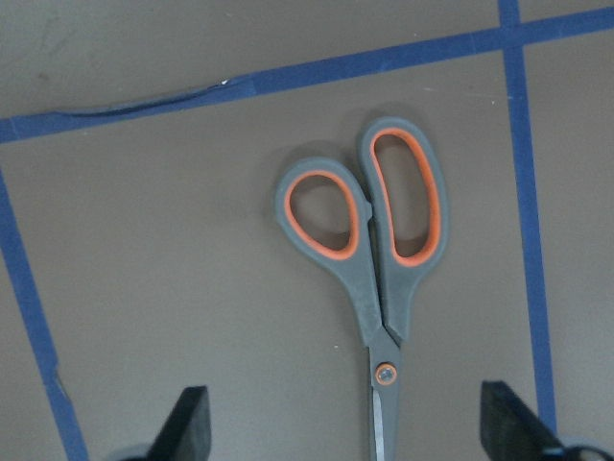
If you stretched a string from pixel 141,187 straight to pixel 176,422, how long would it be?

11.1 cm

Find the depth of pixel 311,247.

20.1 cm

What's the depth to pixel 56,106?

18.9 cm

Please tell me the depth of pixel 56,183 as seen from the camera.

19.4 cm

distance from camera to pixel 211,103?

19.5 cm

